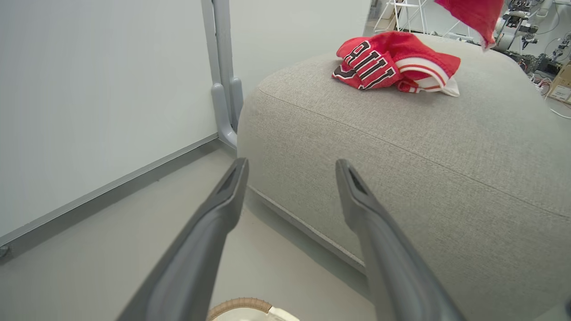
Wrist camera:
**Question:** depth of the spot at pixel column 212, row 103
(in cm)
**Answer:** 63.4

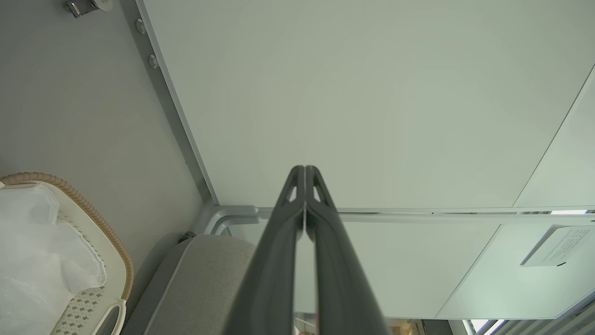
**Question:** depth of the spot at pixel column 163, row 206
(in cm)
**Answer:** 69.9

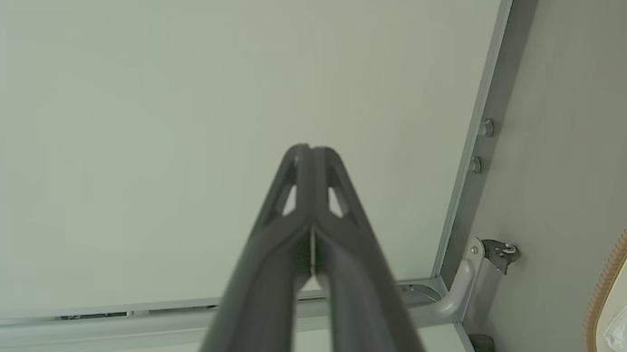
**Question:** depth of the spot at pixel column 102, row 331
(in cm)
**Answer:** 90.5

